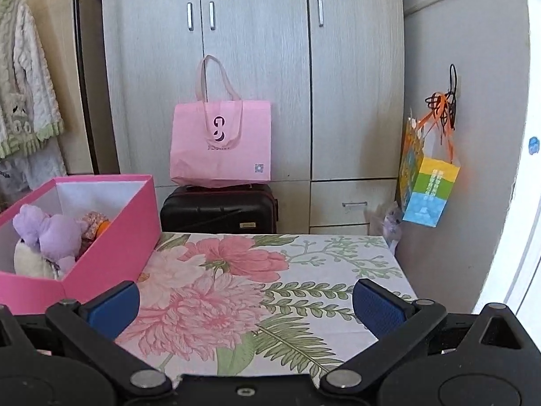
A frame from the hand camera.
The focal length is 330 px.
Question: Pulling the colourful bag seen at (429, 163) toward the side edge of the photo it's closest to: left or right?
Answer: right

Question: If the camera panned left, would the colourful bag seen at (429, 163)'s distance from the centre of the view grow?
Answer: yes

